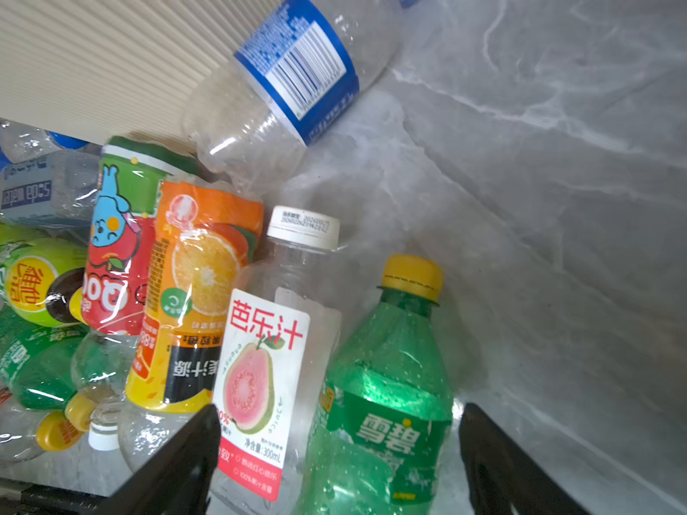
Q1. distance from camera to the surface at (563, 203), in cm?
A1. 14.1 centimeters from the camera.

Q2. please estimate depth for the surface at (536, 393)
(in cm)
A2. That's 14.2 centimeters.

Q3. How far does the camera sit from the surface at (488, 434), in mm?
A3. Around 75 millimeters.

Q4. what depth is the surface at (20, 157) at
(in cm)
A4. Approximately 26.8 centimeters.

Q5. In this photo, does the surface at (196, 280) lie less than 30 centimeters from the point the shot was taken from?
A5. Yes.

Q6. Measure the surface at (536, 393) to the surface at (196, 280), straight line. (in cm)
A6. It comes to 18.4 centimeters.

